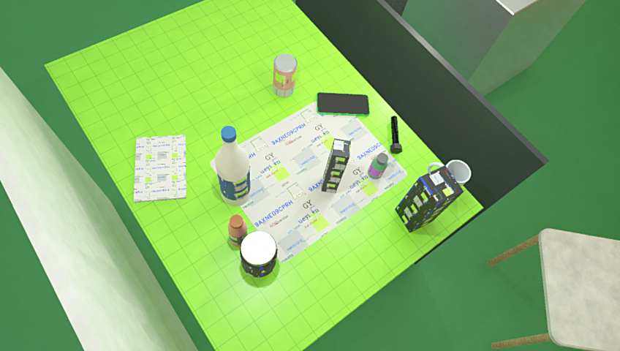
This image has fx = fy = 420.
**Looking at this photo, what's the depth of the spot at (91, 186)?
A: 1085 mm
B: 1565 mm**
B

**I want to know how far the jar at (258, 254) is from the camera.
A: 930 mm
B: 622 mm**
A

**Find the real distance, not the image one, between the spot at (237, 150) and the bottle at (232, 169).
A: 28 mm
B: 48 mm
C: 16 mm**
B

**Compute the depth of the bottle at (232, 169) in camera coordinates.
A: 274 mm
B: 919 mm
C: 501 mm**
B

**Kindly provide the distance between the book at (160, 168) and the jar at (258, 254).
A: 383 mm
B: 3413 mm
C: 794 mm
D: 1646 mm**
A

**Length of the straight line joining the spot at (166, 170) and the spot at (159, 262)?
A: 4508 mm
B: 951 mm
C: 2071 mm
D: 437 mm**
B

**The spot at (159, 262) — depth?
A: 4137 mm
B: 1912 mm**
B

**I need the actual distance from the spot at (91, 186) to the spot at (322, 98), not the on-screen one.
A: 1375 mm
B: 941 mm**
B

